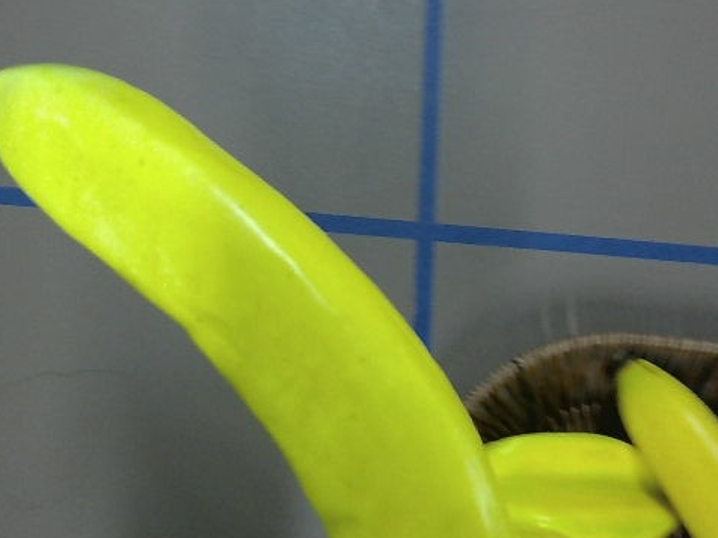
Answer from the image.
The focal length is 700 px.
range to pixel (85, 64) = 15.6 inches.
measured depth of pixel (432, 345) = 15.1 inches.
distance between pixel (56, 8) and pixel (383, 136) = 8.1 inches.
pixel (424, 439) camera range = 5.3 inches.
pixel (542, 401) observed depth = 14.1 inches.
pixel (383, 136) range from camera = 15.6 inches.
